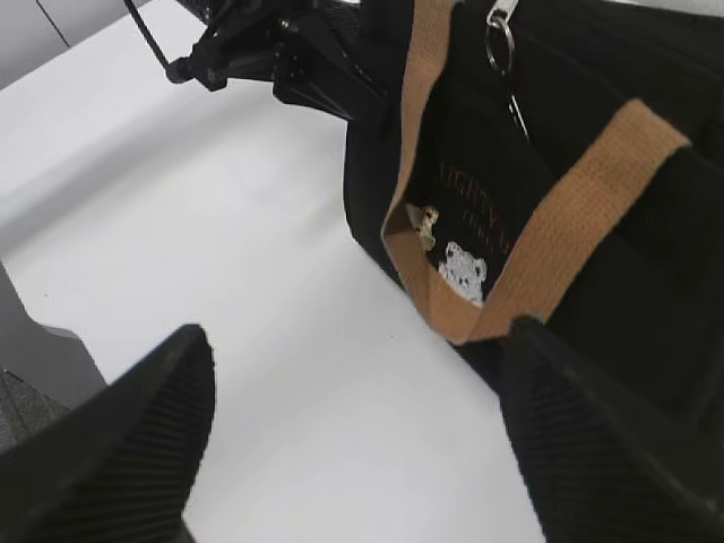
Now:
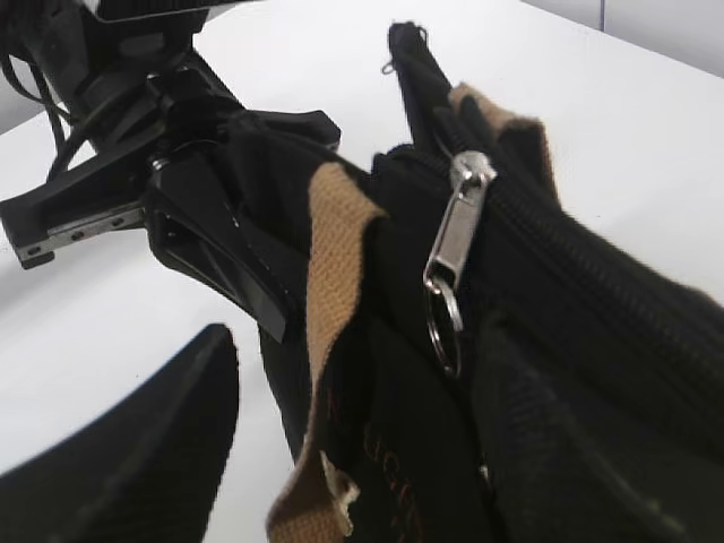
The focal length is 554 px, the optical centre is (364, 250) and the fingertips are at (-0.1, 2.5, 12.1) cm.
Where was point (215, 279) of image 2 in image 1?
[325, 103]
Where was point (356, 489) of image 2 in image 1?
[436, 213]
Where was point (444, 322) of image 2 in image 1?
[498, 49]
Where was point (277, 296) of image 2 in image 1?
[379, 95]
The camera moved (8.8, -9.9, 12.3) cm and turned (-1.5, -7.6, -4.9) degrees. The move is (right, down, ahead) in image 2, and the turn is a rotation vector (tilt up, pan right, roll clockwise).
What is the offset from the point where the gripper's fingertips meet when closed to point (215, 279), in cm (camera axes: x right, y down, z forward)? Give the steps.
Same point in image 1: (325, 103)
Lens distortion: small
With the camera's turn undone = (325, 103) rotated by (1.5, 7.6, 4.9) degrees = (412, 88)
Disparity in x = 412 - 215 = 197 px
Pixels from centre = 412 - 364 = 48 px
Depth = (focal length · move right - pixels from centre · move ahead) / disparity = (554 · 8.8 - 48 · 12.3) / 197 = (4875.2 - 590.4) / 197 = 4284.8 / 197 = 21.8 cm
Right of the camera = (x - centre x) · depth / focal length = (215 - 364) · 21.8 / 554 = -5.9 cm
Down from the camera = (y - centre y) · depth / focal length = (279 - 250) · 21.8 / 554 = 1.1 cm
Offset = (right, down, depth) - fingertips = (-5.9, 1.1, 21.8) - (-0.1, 2.5, 12.1) = (-5.8, -1.4, 9.7) cm
Would the fingertips close on that exact spot? no
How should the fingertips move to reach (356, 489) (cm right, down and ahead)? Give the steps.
Same point in image 1: (436, 213)
Lens distortion: small
With the camera's turn undone = (436, 213) rotated by (1.5, 7.6, 4.9) degrees = (516, 207)
Disparity in y = 207 - 489 = -282 px
Pixels from centre = 207 - 250 = -43 px
Depth = (focal length · move down - pixels from centre · move ahead) / disparity = (554 · (-9.9) - (-43) · 12.3) / (-282) = (-5484.6 - (-528.9)) / (-282) = -4955.7 / (-282) = 17.6 cm
Right of the camera = (x - centre x) · depth / focal length = (356 - 364) · 17.6 / 554 = -0.3 cm
Down from the camera = (y - centre y) · depth / focal length = (489 - 250) · 17.6 / 554 = 7.6 cm
Offset = (right, down, depth) - fingertips = (-0.3, 7.6, 17.6) - (-0.1, 2.5, 12.1) = (-0.2, 5.1, 5.5) cm
Would the fingertips close on that exact spot? no
